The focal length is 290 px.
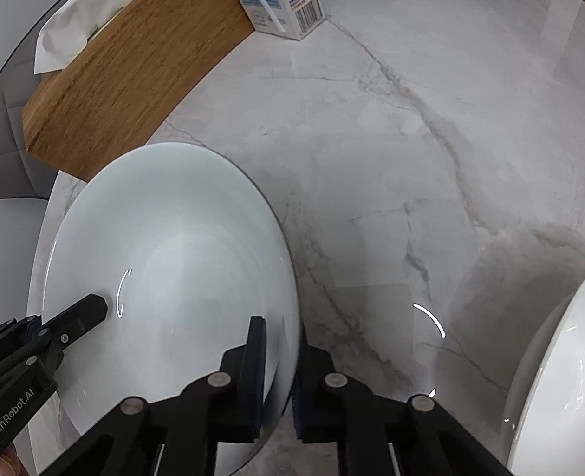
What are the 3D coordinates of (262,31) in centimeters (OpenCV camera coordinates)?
(-2.3, -18.0, 20.0)

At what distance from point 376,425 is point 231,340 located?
0.315ft

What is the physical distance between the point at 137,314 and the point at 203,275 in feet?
0.18

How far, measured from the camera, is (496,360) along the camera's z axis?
0.11 m

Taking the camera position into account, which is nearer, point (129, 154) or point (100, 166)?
point (129, 154)

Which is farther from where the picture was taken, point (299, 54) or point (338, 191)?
point (299, 54)

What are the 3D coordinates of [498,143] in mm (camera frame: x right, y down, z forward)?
(123, -57, 130)

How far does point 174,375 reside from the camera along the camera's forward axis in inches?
5.54

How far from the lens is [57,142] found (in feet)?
0.46

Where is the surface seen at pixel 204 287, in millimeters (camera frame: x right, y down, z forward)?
(-46, 26, 145)

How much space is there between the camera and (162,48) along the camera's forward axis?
0.16 m

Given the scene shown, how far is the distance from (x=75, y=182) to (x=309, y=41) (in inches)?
10.23

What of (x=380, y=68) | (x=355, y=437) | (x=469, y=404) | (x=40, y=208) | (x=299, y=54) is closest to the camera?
(x=355, y=437)

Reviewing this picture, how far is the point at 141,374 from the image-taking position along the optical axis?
14.1 centimetres

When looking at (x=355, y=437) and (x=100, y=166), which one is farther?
(x=100, y=166)

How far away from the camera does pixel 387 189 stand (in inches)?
5.61

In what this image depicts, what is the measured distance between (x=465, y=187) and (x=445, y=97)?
0.06 m

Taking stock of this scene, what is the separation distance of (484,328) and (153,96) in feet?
0.86

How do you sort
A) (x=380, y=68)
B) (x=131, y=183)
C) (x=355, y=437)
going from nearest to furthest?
(x=355, y=437)
(x=131, y=183)
(x=380, y=68)

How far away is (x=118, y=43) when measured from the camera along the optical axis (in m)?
0.13

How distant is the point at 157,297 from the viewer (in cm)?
15.2

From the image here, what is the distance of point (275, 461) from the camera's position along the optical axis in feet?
0.40

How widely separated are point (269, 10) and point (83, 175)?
191mm
